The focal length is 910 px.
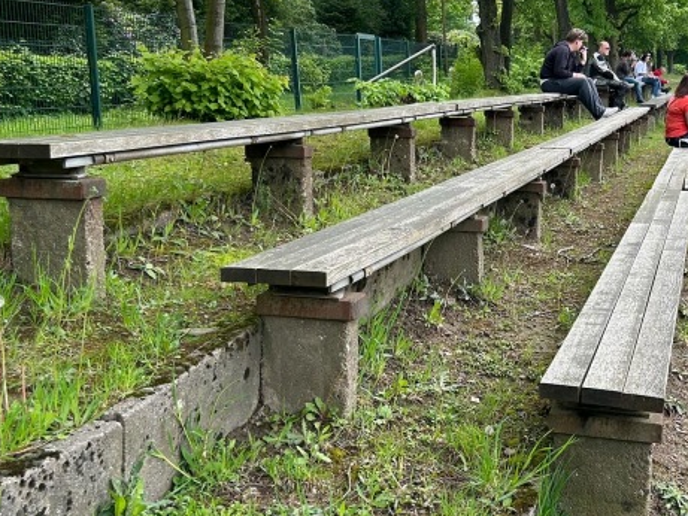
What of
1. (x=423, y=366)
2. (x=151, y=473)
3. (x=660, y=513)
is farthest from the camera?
(x=423, y=366)

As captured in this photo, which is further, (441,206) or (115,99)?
(115,99)

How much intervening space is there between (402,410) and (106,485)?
128cm

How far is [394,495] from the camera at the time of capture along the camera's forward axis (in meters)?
2.77

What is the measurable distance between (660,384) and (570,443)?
0.33 m

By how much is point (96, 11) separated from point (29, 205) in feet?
27.7

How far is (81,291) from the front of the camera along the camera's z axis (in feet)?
10.7

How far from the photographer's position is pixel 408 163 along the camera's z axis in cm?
706

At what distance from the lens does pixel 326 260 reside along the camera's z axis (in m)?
3.10

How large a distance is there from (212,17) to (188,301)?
339 inches

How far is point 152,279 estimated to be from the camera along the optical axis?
146 inches

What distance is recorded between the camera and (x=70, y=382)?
259cm

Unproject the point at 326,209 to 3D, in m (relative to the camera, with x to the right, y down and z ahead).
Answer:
(-0.11, -0.29, 5.40)

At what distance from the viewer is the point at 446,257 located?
485 centimetres

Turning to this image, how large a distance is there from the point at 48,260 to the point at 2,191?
0.31 m

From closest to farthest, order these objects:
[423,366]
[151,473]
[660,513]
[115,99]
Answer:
[151,473]
[660,513]
[423,366]
[115,99]

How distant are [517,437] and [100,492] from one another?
150 centimetres

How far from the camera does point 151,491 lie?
2.57 metres

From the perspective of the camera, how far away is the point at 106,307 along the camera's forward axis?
3.28 m

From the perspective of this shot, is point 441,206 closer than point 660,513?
No

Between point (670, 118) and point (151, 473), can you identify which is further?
point (670, 118)

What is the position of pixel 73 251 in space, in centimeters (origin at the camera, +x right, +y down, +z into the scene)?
(-99, -2, 331)

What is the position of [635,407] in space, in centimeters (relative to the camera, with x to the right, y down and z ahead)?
(85, 44, 264)
